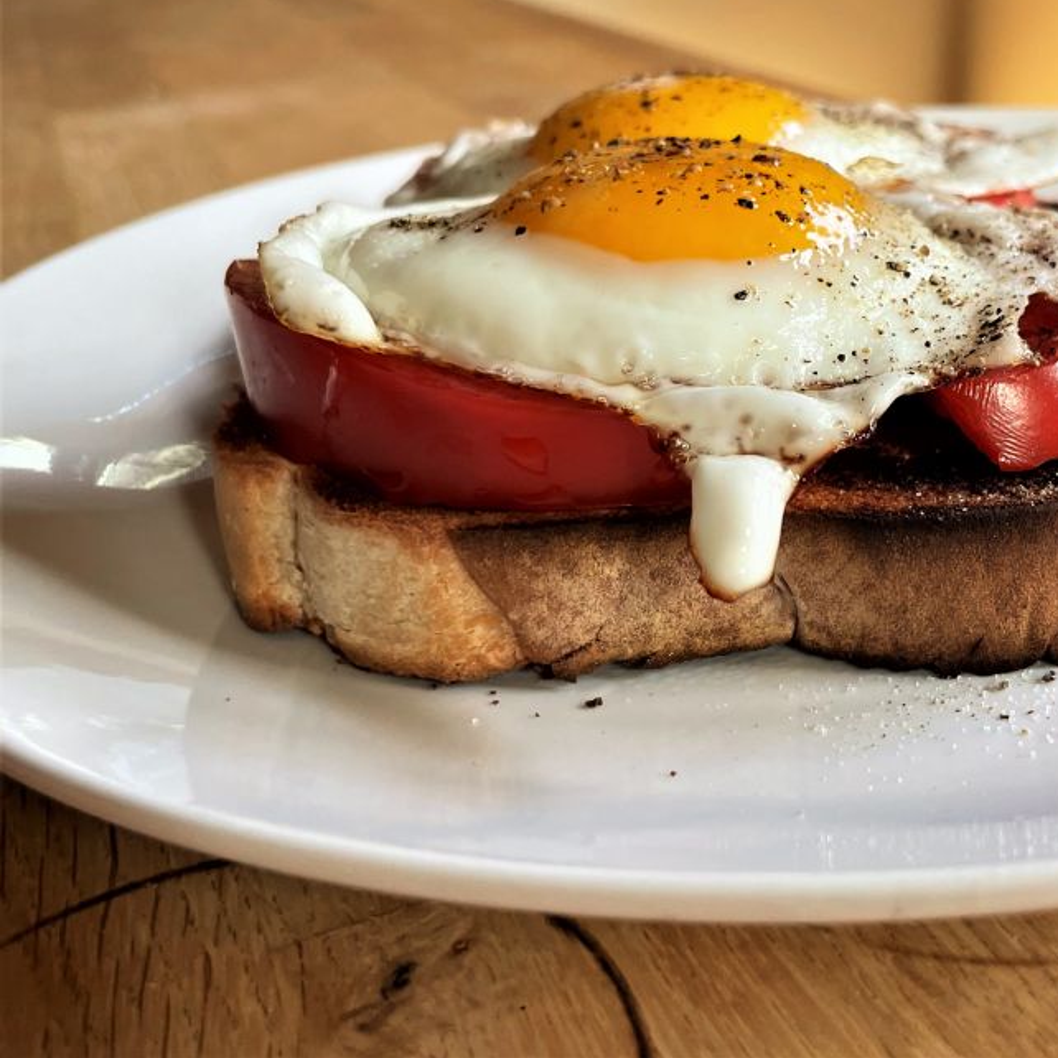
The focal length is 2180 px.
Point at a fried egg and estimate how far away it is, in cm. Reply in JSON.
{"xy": [709, 304], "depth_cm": 24.9}
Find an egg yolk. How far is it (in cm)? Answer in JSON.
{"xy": [688, 201], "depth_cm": 25.6}
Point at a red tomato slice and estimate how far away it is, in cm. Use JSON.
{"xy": [435, 422], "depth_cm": 24.5}
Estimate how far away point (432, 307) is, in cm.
25.2
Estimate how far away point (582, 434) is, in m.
0.243
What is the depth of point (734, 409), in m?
0.237
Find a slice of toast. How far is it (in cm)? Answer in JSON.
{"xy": [643, 589], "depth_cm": 25.1}
